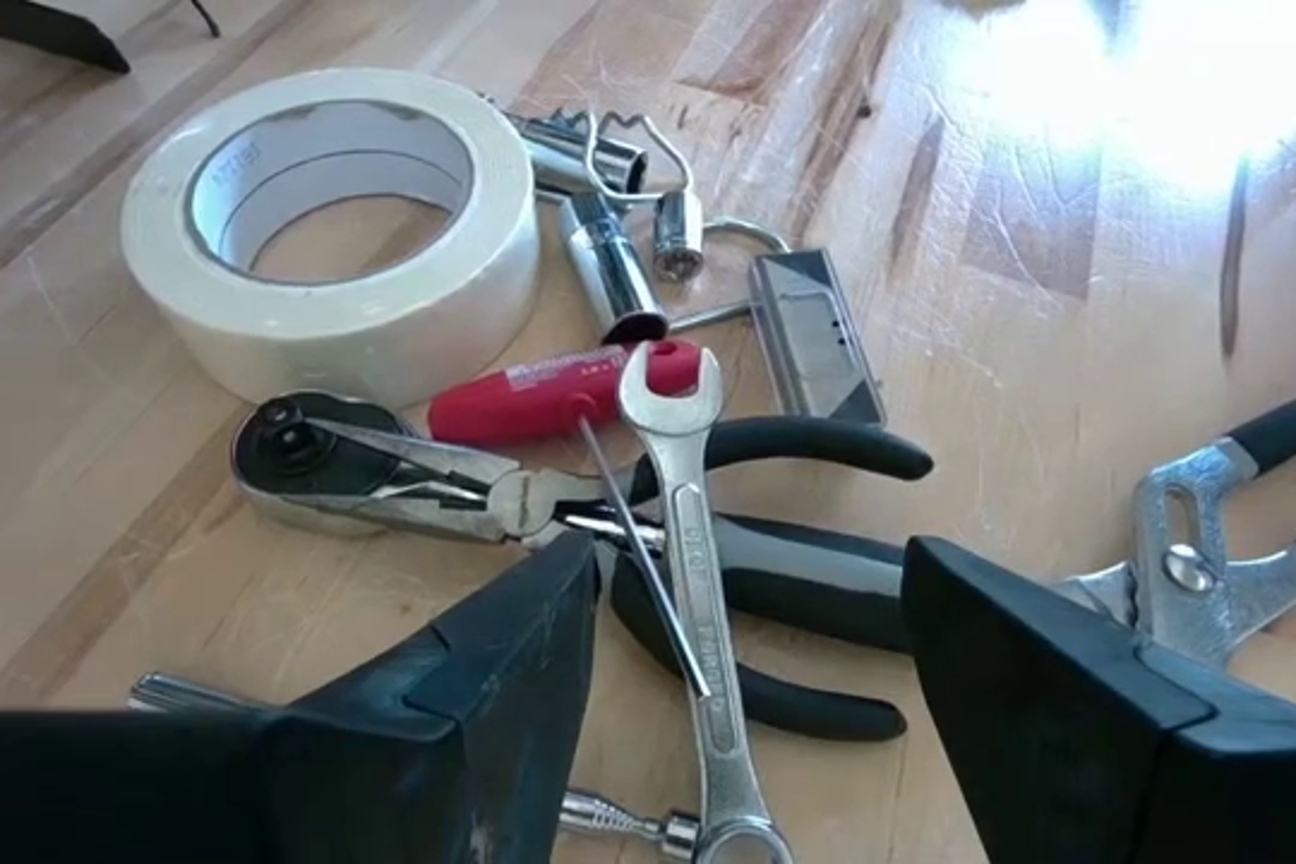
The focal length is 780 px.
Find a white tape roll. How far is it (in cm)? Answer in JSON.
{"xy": [330, 135], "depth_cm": 25.8}
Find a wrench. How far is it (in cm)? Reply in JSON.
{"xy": [670, 421], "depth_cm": 19.4}
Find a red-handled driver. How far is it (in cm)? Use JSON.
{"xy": [522, 404], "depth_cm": 21.9}
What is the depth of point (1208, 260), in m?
0.285
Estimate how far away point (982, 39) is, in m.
0.358
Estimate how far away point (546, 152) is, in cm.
27.6
